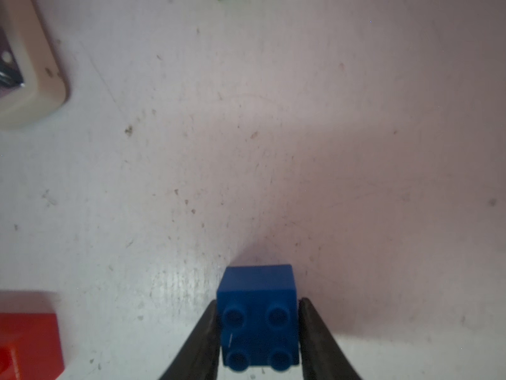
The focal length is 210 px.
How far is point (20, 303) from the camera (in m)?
0.110
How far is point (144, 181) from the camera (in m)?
0.098
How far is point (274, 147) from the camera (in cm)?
9.5
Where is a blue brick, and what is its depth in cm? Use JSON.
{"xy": [256, 290], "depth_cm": 7.9}
